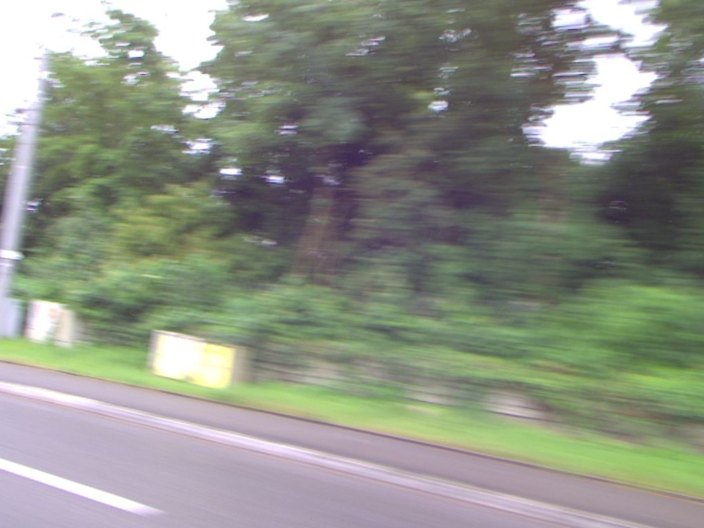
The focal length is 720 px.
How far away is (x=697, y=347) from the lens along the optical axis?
37.4ft

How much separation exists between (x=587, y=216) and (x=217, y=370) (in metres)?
9.09

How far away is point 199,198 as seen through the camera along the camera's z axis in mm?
24539

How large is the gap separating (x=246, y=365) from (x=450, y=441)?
6.64 m

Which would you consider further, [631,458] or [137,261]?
[137,261]

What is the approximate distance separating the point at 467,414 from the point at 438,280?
4805 millimetres

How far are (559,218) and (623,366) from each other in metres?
5.25

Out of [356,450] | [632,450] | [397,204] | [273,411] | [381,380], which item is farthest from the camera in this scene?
[397,204]

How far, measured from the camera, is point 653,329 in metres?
11.3

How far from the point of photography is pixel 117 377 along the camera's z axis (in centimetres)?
1495

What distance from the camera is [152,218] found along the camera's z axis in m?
24.4

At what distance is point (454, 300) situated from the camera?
1551 centimetres

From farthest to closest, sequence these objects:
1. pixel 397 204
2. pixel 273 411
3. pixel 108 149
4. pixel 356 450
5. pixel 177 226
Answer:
pixel 108 149 → pixel 177 226 → pixel 397 204 → pixel 273 411 → pixel 356 450

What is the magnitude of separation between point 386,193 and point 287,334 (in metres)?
4.17

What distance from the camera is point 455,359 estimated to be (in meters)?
13.3

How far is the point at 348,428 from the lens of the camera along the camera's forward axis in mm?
11733

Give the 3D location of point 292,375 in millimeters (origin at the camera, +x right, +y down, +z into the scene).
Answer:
(-1278, 2301, 15453)

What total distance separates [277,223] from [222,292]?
3.68 m

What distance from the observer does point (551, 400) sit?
464 inches

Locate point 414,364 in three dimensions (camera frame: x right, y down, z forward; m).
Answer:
(1.20, 1.82, 13.58)

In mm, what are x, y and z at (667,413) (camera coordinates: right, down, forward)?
(4857, 2195, 10684)

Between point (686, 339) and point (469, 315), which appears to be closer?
point (686, 339)

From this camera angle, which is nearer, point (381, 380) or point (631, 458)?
point (631, 458)
